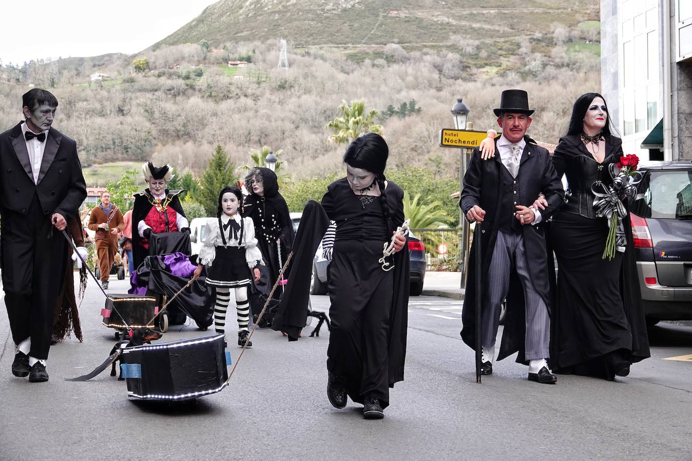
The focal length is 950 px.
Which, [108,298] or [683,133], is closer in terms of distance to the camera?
[108,298]

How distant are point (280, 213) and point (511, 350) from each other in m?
4.63

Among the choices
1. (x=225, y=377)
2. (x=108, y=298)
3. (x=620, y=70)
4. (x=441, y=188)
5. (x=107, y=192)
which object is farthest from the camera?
(x=441, y=188)

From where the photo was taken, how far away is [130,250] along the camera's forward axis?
1650 cm

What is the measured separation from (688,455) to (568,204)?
3.42 metres

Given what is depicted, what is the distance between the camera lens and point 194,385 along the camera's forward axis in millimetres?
6070

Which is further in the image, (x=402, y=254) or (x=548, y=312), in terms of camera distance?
(x=548, y=312)

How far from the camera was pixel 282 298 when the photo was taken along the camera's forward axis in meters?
6.24

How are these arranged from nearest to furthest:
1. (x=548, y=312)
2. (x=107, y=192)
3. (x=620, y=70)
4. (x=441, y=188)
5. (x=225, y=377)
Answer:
(x=225, y=377)
(x=548, y=312)
(x=107, y=192)
(x=620, y=70)
(x=441, y=188)

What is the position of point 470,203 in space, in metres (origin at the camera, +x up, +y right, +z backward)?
(0.22, 1.00, -7.68)

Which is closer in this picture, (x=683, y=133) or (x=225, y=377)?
(x=225, y=377)

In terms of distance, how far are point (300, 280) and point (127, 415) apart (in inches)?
54.5

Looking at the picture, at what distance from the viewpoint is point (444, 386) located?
7.32 meters

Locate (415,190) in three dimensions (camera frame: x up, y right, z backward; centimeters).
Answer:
(175, 302, -4159)

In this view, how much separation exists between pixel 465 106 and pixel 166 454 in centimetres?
1624

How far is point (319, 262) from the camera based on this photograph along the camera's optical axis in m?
18.0

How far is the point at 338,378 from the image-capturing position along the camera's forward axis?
619 cm

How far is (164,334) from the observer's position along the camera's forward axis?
36.9ft

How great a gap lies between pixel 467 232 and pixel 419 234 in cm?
954

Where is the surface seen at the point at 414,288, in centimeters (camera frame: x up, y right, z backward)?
(-123, 144, -2014)

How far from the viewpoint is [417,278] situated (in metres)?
19.7

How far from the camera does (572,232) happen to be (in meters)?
8.05

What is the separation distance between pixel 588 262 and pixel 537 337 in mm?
884
